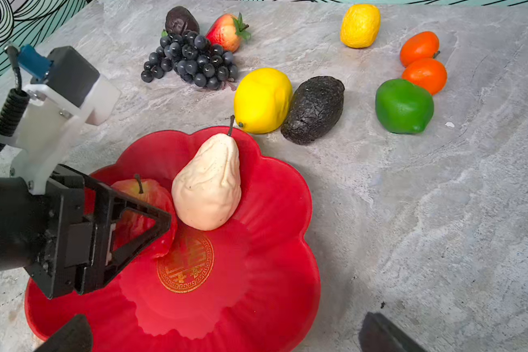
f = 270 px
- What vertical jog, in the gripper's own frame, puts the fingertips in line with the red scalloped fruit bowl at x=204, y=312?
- Down by 126 mm.
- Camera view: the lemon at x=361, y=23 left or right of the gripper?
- Right.
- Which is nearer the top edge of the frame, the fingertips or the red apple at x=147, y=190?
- The red apple at x=147, y=190.
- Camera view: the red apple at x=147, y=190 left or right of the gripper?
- Left.
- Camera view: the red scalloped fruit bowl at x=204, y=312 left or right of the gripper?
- Left.
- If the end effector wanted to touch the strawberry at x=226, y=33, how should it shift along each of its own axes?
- Right by 7 mm / up by 77 mm / forward by 411 mm.
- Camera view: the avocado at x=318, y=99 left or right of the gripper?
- Right.
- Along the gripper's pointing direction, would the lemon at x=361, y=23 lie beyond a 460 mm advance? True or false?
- False.
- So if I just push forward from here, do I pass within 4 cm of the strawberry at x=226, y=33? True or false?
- False.
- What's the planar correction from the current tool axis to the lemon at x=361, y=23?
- Right by 191 mm / up by 90 mm.
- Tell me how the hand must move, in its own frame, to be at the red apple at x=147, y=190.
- Left by 70 mm / down by 43 mm / forward by 162 mm.
